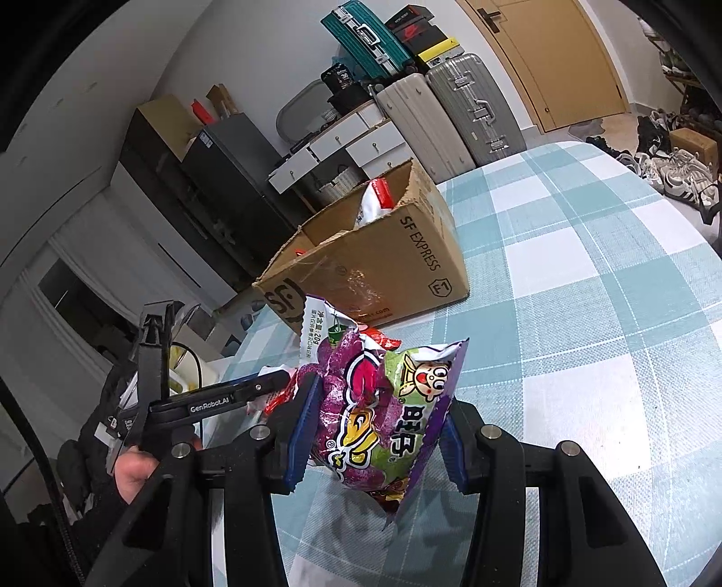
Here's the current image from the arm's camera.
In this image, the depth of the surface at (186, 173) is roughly 175cm.
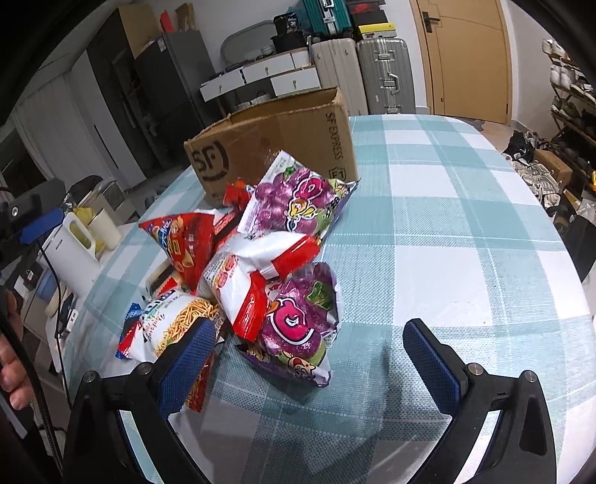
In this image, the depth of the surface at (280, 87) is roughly 134cm.
